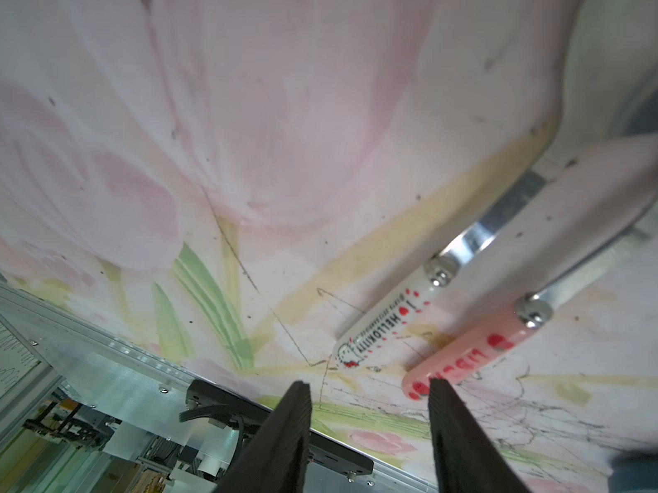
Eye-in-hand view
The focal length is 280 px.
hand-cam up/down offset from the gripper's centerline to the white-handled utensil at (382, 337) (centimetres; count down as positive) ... -1.0
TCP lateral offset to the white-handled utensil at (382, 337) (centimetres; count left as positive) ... -0.4
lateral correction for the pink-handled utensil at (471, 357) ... right
